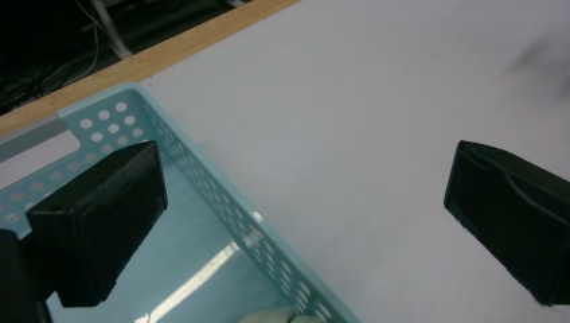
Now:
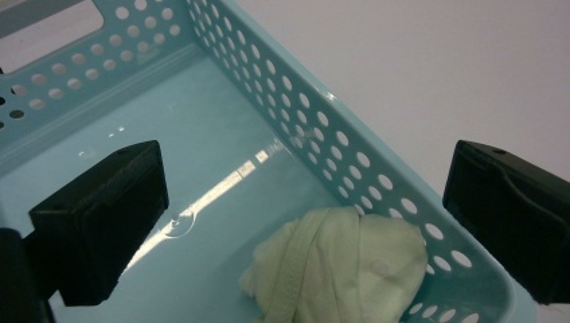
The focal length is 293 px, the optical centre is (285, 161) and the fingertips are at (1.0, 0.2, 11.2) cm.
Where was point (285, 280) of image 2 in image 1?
out of view
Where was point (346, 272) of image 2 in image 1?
out of view
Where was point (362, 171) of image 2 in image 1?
[289, 276]
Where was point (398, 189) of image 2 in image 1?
[314, 295]
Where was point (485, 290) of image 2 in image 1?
out of view
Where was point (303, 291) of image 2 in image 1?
out of view
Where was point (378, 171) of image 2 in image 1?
[298, 279]
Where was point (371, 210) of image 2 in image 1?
[306, 310]
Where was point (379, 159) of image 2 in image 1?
[295, 270]
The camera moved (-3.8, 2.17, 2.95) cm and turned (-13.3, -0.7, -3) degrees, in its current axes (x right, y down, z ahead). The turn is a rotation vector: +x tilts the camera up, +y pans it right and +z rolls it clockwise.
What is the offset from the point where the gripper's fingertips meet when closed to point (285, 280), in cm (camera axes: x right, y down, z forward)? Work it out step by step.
Same point in image 1: out of view, so can't triangulate
Estimated depth ≈ 15.2 cm
Right of the camera = (x − centre x) × depth / focal length = (285 − 285) × 15.2 / 293 = 0.0 cm
Down from the camera = (y − centre y) × depth / focal length = (280 − 161) × 15.2 / 293 = 6.2 cm
Offset = (right, down, depth) − fingertips = (0.0, 6.2, 15.2) − (1.0, 0.2, 11.2) = (-1.0, 6.0, 4.0) cm
Between the fingers? no
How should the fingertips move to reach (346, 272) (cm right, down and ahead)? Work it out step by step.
Same point in image 1: out of view, so can't triangulate
Estimated depth ≈ 14.2 cm
Right of the camera = (x − centre x) × depth / focal length = (346 − 285) × 14.2 / 293 = 3.0 cm
Down from the camera = (y − centre y) × depth / focal length = (272 − 161) × 14.2 / 293 = 5.4 cm
Offset = (right, down, depth) − fingertips = (3.0, 5.4, 14.2) − (1.0, 0.2, 11.2) = (2.0, 5.2, 3.0) cm
Between the fingers? no
